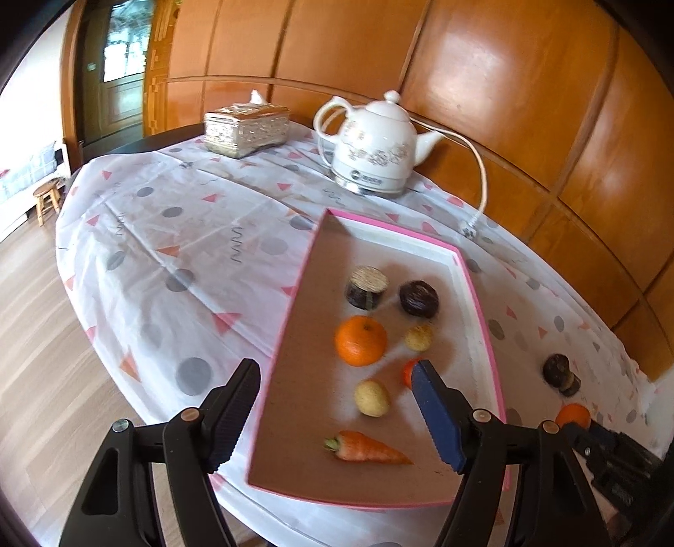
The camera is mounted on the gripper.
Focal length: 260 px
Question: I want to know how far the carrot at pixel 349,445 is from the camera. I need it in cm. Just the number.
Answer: 14.1

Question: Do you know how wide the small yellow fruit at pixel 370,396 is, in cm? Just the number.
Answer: 2.3

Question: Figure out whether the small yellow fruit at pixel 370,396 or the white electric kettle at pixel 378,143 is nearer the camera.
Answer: small yellow fruit

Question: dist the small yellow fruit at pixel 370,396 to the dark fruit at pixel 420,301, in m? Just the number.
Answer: 0.114

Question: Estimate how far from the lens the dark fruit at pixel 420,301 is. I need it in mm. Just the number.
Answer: 241

